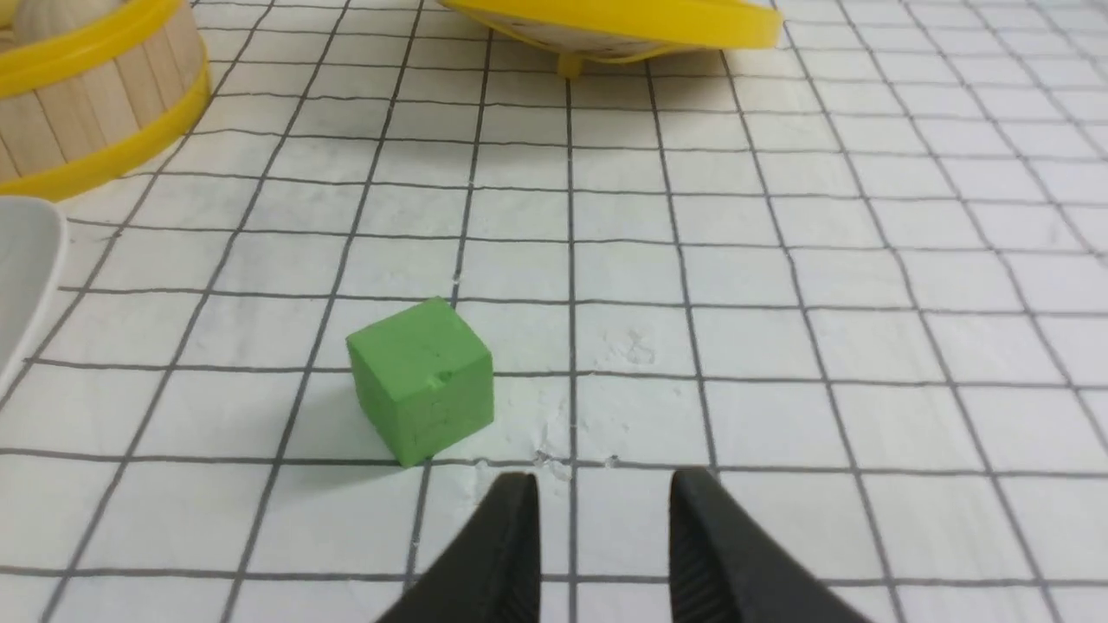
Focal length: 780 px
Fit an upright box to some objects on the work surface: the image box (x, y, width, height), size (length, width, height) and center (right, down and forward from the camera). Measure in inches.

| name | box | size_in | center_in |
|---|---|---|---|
| green cube | [346, 298, 147, 168] | [1.5, 1.3, 1.5] | [-1.7, 1.0, 10.4] |

